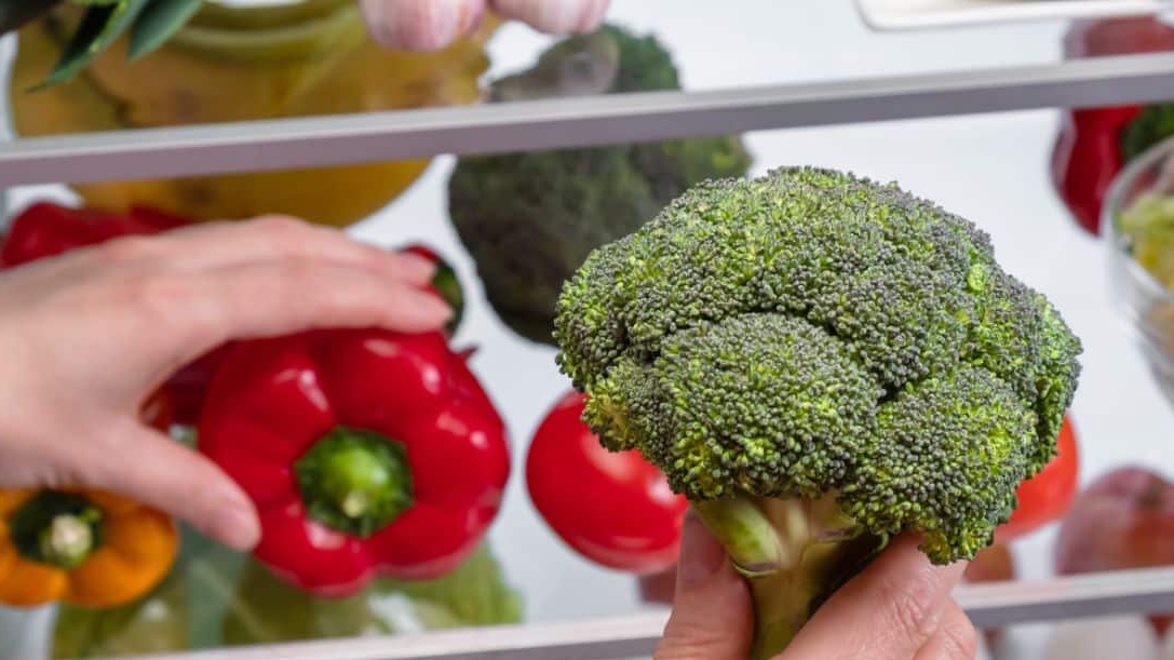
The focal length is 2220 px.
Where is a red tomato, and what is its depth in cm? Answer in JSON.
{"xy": [602, 495], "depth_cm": 74.9}
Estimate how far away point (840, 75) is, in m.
0.673
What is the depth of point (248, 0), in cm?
73.0
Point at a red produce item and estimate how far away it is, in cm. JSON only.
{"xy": [358, 454], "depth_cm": 74.7}
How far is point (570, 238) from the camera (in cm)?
77.3
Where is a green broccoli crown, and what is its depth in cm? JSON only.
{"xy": [821, 355], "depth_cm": 54.2}
